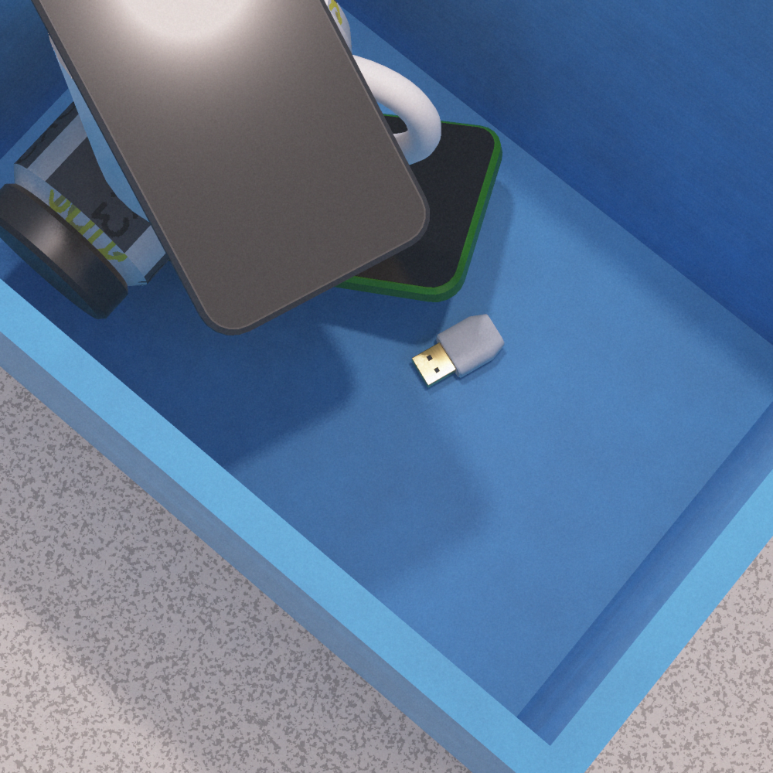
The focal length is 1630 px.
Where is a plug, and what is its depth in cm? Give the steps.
Pixel: (459, 349)
Opposite edges: (419, 373), (495, 329)
Apparent size = sqrt((495 - 419)**2 + (373 - 329)**2) = 88 px
Actual size ~ 3.2 cm
Distance from the camera = focal length * actual size / apparent size = 1630 * 3.2 / 88 = 59.3 cm
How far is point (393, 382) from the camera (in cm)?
60.2
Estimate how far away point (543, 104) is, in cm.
57.3
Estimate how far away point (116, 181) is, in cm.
50.8
